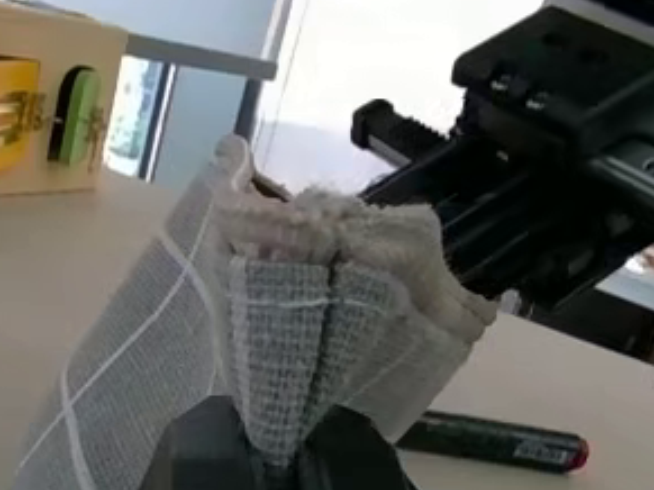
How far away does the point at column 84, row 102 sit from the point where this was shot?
around 64.9 cm

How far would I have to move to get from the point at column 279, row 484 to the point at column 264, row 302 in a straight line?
around 1.6 cm

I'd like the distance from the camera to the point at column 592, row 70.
around 21.6 cm

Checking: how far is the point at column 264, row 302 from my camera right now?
around 7.7 cm

